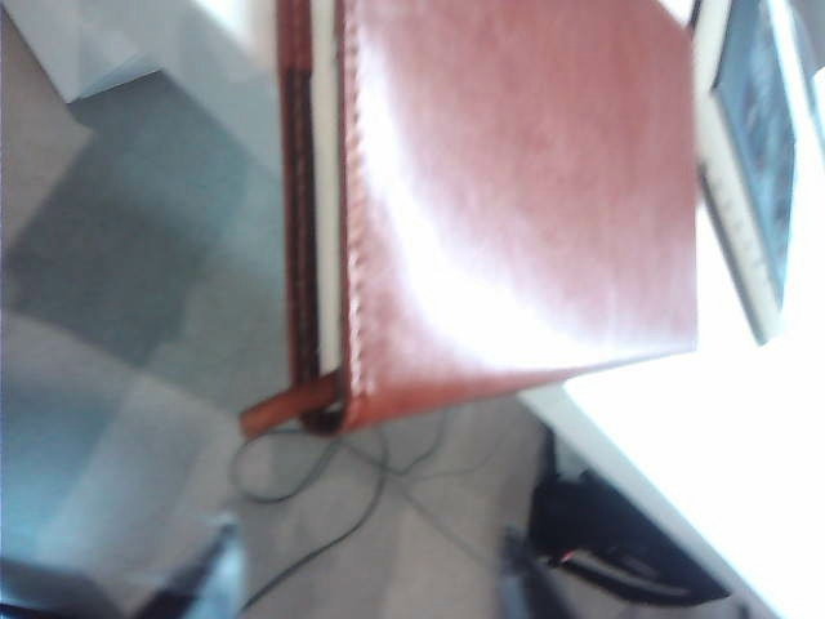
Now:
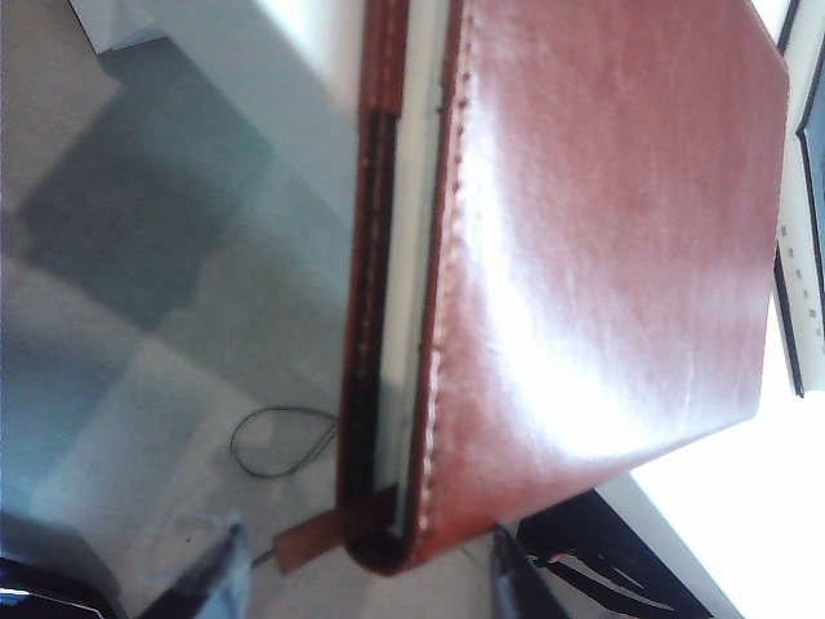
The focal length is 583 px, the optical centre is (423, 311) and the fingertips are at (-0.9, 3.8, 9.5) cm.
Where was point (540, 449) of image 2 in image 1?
[461, 347]
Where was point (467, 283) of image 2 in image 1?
[372, 196]
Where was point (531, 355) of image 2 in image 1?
[441, 261]
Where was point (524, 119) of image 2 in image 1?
[411, 64]
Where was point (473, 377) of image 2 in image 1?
[387, 272]
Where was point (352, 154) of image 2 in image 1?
[276, 107]
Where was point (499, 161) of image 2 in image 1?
[392, 98]
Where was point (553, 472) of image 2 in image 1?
[478, 370]
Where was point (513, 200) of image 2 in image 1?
[409, 131]
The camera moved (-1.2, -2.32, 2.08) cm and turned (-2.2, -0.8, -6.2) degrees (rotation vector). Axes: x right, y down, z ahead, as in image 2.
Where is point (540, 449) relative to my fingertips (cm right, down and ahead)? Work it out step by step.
Same point in image 1: (461, 347)
Lens distortion: small
Corrected for the turn = (461, 347) rotated by (2.2, 0.8, 6.2) degrees = (466, 329)
Disparity in y = 329 - 449 = -120 px
Pixels from centre = 329 - 311 = 18 px
Depth = (focal length × move down - pixels from centre × move ahead) / disparity = (583 × (-2.32) - 18 × 2.08) / (-120) = (-1352.56 - 37.44) / (-120) = -1390 / (-120) = 11.6 cm
Right of the camera = (x - centre x) × depth / focal length = (540 - 423) × 11.6 / 583 = 2.3 cm
Down from the camera = (y - centre y) × depth / focal length = (449 - 311) × 11.6 / 583 = 2.7 cm
Offset = (right, down, depth) - fingertips = (2.3, 2.7, 11.6) - (-0.9, 3.8, 9.5) = (3.2, -1.1, 2.1) cm
Is that point where the fingertips would close? no
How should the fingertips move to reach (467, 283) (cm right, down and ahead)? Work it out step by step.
Same point in image 1: (372, 196)
Lens distortion: small
Corrected for the turn = (372, 196) rotated by (2.2, 0.8, 6.2) degrees = (394, 168)
Disparity in y = 168 - 283 = -115 px
Pixels from centre = 168 - 311 = -143 px
Depth = (focal length × move down - pixels from centre × move ahead) / disparity = (583 × (-2.32) - (-143) × 2.08) / (-115) = (-1352.56 - (-297.44)) / (-115) = -1055.12 / (-115) = 9.2 cm
Right of the camera = (x - centre x) × depth / focal length = (467 - 423) × 9.2 / 583 = 0.7 cm
Down from the camera = (y - centre y) × depth / focal length = (283 - 311) × 9.2 / 583 = -0.4 cm
Offset = (right, down, depth) - fingertips = (0.7, -0.4, 9.2) - (-0.9, 3.8, 9.5) = (1.6, -4.2, -0.3) cm
Is that point where the fingertips would close? no
